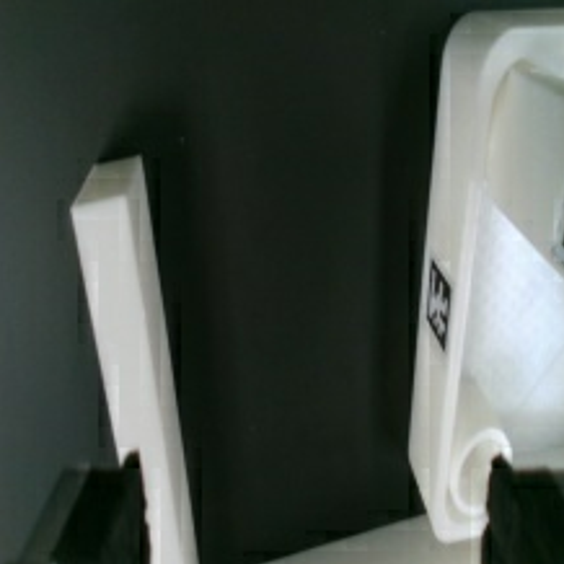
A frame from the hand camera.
Nearer to camera: point (459, 27), or point (492, 435)? Answer: The nearer one is point (459, 27).
Of point (373, 376) and point (45, 94), which has the smaller depth? Answer: Point (45, 94), by the look of it.
Estimate depth: point (153, 423). Answer: 18.2 cm.
Tell me the distance from the viewpoint to point (340, 135). Answer: Maybe 18.9 cm.
What's the distance from my viewpoint to point (272, 210)? Answer: Roughly 19.5 cm.
how far is it point (272, 210) to point (153, 423) Answer: Roughly 7.6 cm in a straight line.
